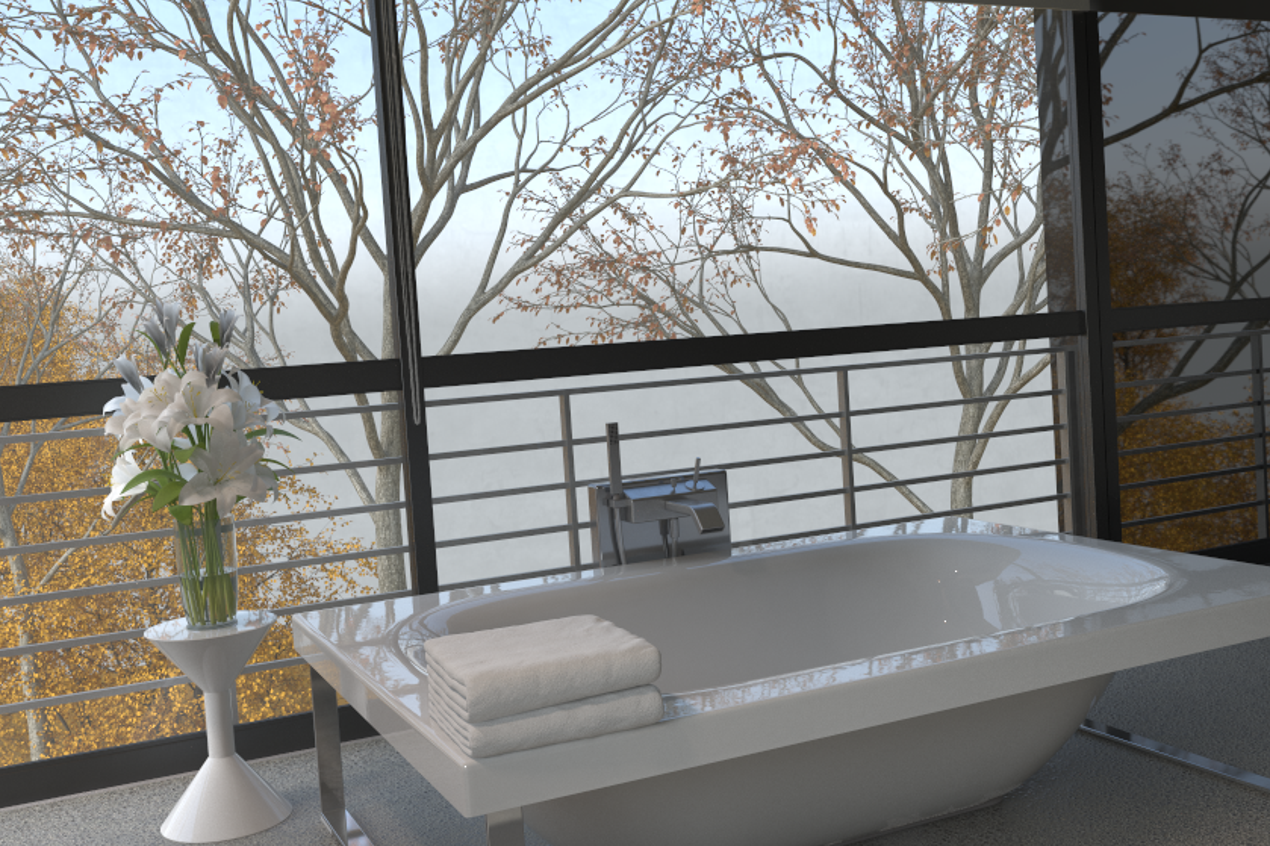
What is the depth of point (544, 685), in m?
2.108
